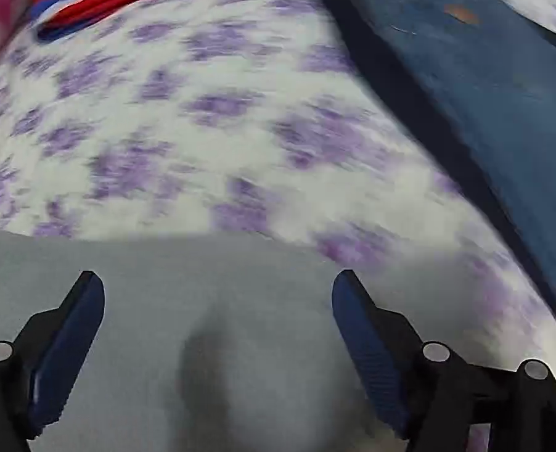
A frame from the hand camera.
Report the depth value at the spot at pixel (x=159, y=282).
26.9 centimeters
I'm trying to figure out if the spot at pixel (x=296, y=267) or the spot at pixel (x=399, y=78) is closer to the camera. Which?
The spot at pixel (x=296, y=267)
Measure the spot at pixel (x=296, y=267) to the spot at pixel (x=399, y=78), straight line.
19.7 centimeters
